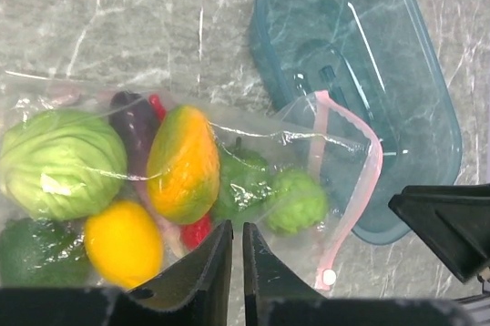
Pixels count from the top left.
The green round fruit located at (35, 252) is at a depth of 27.7 centimeters.
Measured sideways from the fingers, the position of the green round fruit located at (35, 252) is 16.4 centimeters to the left.
